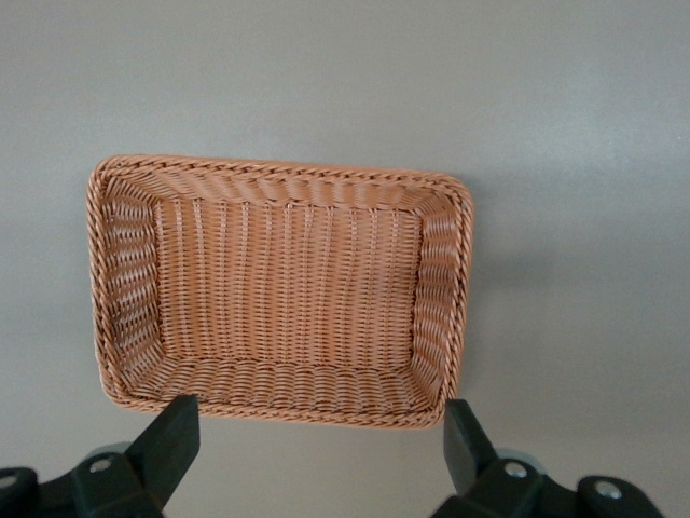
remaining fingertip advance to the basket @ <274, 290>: 0.278 meters.
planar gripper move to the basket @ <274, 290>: Left by 0.068 meters, then up by 0.009 meters.
